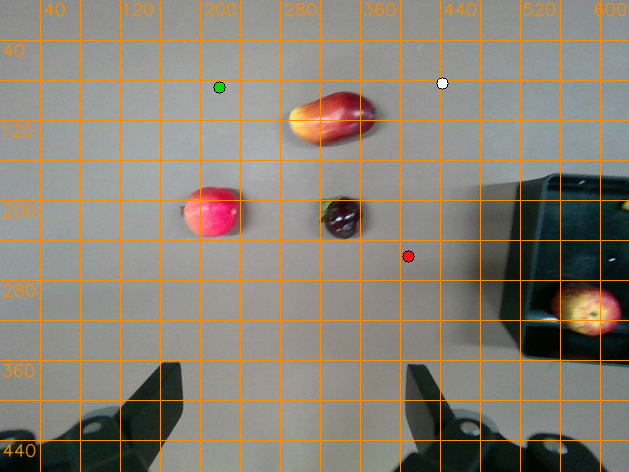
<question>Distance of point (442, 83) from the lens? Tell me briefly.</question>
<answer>Depth: 21.7 in.</answer>
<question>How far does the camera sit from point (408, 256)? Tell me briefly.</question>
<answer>Around 23.4 in.</answer>
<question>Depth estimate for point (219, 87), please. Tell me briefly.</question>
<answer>Maybe 22.9 in.</answer>
